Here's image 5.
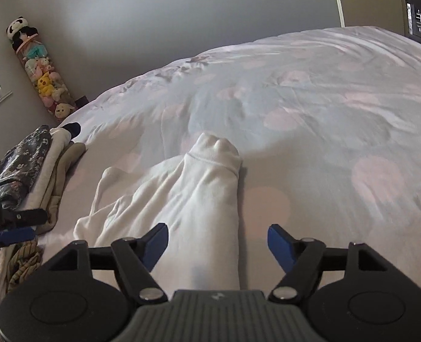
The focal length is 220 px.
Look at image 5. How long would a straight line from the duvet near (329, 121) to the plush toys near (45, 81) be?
approx 213.8 centimeters
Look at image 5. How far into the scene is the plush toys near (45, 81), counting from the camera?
The plush toys near (45, 81) sits about 149.7 centimeters away.
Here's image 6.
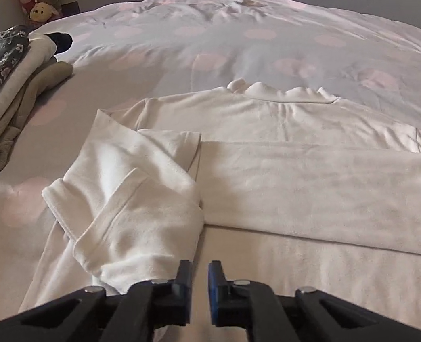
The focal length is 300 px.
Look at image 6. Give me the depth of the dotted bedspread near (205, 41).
Depth: 58.0 centimeters.
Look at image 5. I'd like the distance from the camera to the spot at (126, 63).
Estimated at 165.9 centimeters.
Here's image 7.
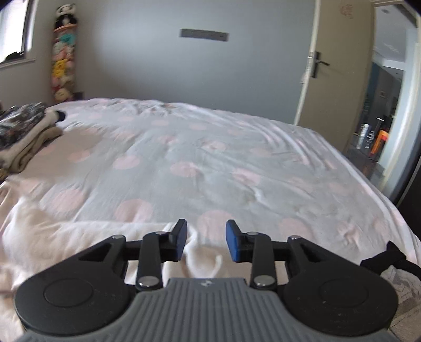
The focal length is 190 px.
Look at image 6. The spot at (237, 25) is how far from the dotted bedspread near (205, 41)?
Straight line: 12.5 centimeters.
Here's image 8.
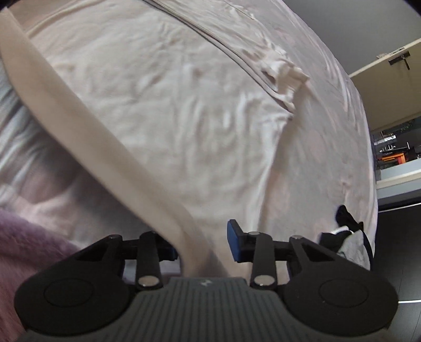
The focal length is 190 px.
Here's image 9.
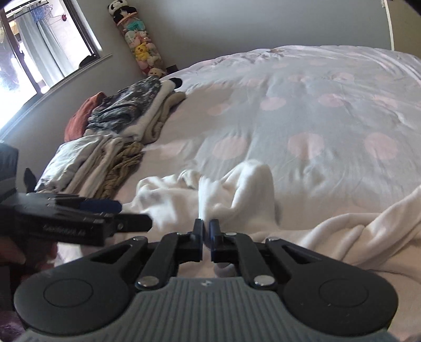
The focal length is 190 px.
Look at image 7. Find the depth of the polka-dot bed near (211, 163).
About 52.3 centimeters from the camera.
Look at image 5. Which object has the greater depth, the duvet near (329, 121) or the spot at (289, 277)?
The duvet near (329, 121).
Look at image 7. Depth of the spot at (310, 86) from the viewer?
I'd estimate 144.7 centimeters.
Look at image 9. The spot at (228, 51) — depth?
Roughly 165.7 centimeters.
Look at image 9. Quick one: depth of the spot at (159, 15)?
About 152.1 centimeters.
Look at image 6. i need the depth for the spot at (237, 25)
The depth is 65.0 centimeters.
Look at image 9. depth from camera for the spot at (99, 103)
I'd estimate 65.9 centimeters.
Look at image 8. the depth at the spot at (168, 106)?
Approximately 21.7 centimeters.
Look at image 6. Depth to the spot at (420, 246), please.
It's roughly 22.5 centimeters from the lens.
